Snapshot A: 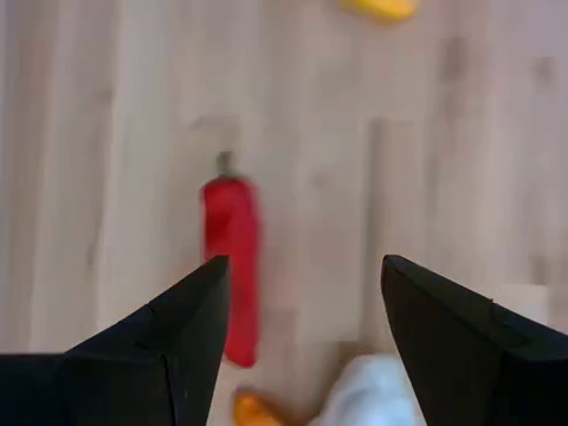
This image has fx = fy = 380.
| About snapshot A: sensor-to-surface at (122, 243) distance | 26 centimetres. |
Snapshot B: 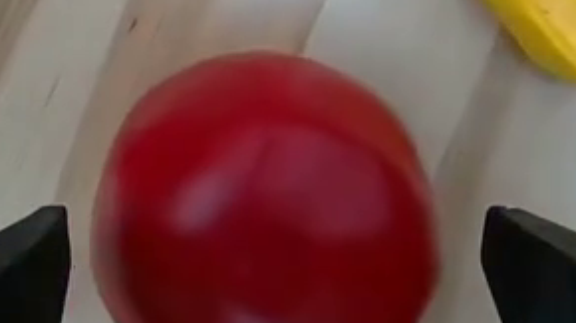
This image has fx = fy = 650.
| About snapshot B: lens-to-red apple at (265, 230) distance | 11 centimetres. |
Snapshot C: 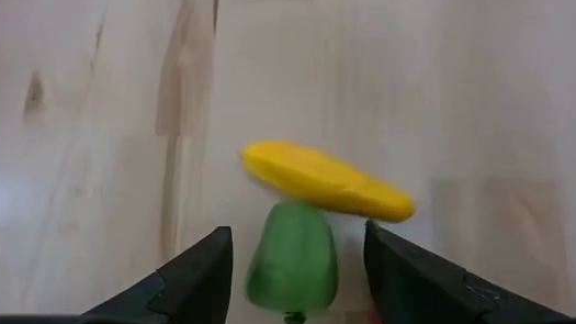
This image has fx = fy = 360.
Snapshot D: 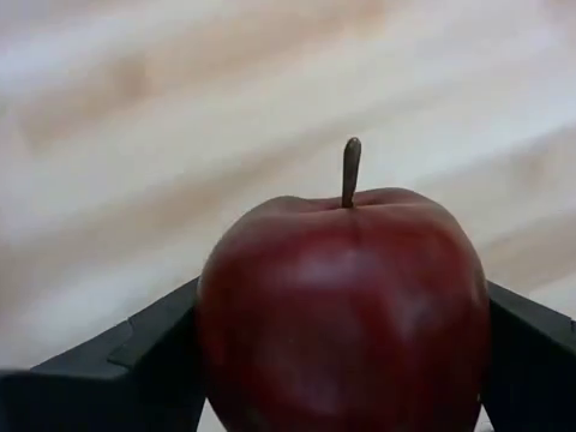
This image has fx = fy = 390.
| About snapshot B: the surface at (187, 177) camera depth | 11 centimetres. |
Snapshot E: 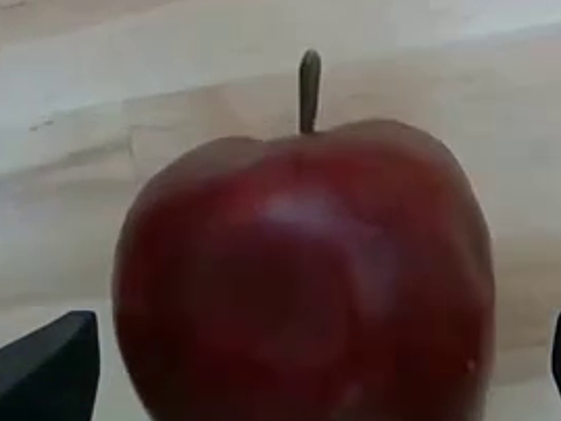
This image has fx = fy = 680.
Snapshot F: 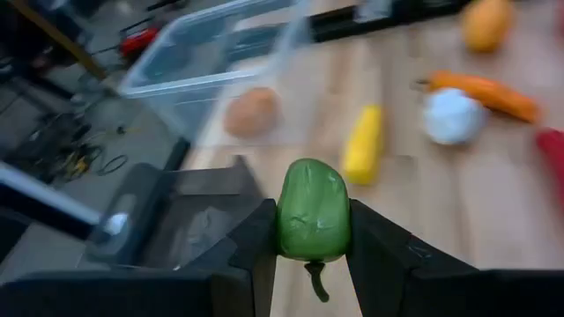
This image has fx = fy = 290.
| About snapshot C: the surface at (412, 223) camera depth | 13 centimetres. |
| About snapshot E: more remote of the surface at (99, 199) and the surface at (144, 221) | The surface at (99, 199). |
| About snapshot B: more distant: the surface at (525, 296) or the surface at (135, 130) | The surface at (135, 130). |
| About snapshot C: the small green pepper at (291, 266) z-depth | 11 centimetres. |
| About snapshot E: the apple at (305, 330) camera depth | 9 centimetres. |
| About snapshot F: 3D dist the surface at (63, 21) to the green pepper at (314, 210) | 351 centimetres. |
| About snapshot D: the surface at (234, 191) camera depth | 21 centimetres. |
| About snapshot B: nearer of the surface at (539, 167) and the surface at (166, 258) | The surface at (166, 258). |
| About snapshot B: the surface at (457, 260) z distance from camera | 18 centimetres. |
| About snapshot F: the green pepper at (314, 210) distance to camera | 9 centimetres. |
